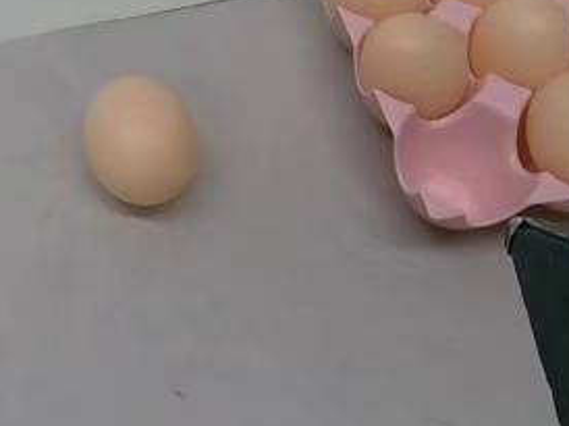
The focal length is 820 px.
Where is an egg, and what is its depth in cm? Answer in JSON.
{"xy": [140, 140], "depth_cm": 27.5}
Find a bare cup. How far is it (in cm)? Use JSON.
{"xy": [455, 171], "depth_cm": 30.1}
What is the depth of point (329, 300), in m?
0.277
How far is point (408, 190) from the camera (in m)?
0.289
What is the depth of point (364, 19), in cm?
32.4
